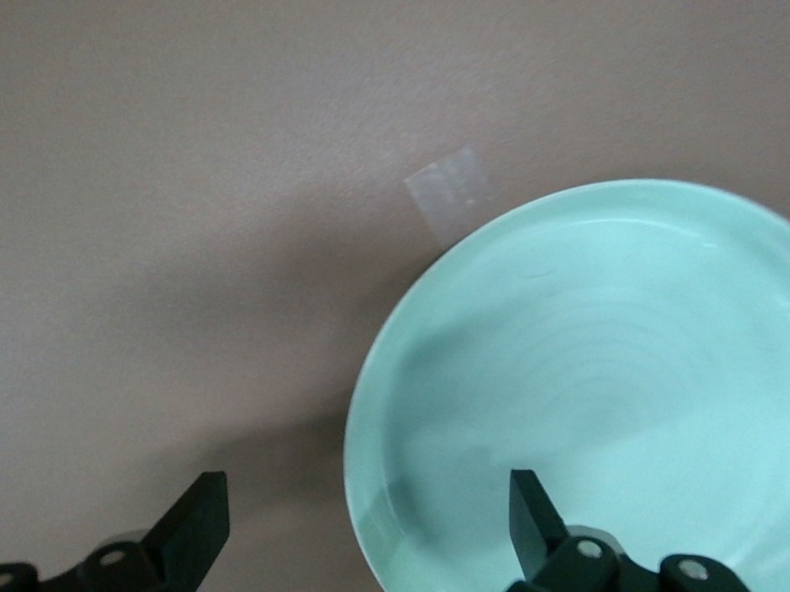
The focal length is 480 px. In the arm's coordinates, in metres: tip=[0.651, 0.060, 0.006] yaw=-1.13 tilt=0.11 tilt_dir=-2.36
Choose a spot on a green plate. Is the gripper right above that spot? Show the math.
Green plate: pixel (593, 384)
Where the gripper would land: (368, 482)
Gap right in the picture ≈ 0.078 m
Gap up in the picture ≈ 0.030 m
Picture right, in the arm's axes = (cos(yaw), sin(yaw)) = (cos(-1.13), sin(-1.13)) = (0.427, -0.904)
Picture up, in the arm's axes = (-sin(yaw), cos(yaw)) = (0.904, 0.427)
Move = gap right × picture right + gap up × picture up = 0.078 × (0.427, -0.904) + 0.030 × (0.904, 0.427) = (0.060, -0.058) m
Goal = tip + move = (0.651, 0.060) + (0.060, -0.058) = (0.711, 0.002) m
Length of the move = √(0.060² + (-0.058)²) = 0.083 m
Lined up (within 0.02 m)? 0.083 ≥ 0.02, so no
